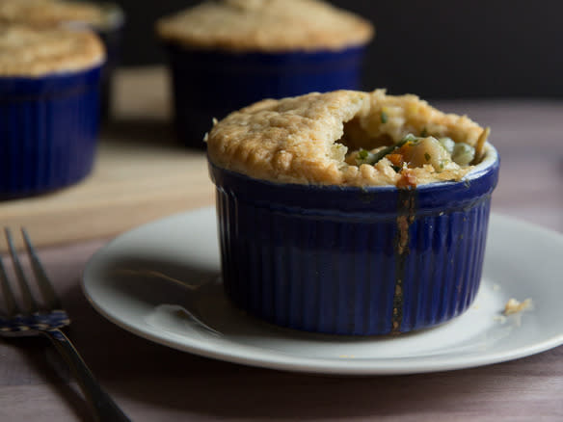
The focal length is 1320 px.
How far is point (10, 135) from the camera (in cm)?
54.4
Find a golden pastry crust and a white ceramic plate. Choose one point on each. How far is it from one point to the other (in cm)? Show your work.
Golden pastry crust: pixel (330, 138), depth ≈ 43.8 cm
White ceramic plate: pixel (206, 324), depth ≈ 44.5 cm
Gap in the image plane ≈ 7.5 cm
Depth gap = 44.5 − 43.8 = 0.7 cm
Straight-line distance = √(gap in the image plane² + depth gap²) = √(7.5² + 0.7²) = 7.5 cm
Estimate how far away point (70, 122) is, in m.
0.570
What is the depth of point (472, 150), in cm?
45.8
